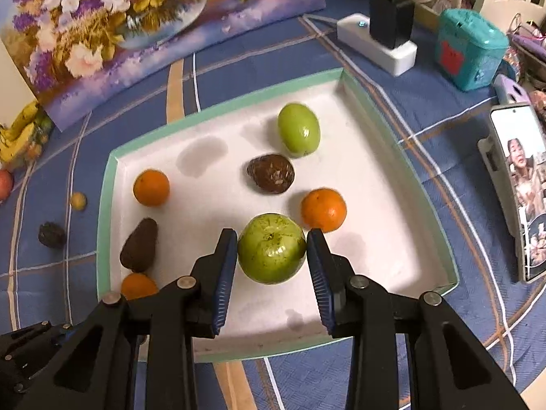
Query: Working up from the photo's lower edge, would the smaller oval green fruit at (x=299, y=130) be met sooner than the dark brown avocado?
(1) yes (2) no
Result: 2
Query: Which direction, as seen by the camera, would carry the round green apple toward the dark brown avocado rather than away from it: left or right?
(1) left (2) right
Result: 1
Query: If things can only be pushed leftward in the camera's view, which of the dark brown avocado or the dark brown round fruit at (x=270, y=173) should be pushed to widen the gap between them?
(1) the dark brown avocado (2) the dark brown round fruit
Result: 1
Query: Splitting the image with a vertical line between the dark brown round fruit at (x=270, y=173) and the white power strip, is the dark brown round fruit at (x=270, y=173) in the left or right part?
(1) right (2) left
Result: 2
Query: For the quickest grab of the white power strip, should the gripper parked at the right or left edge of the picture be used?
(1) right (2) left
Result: 1
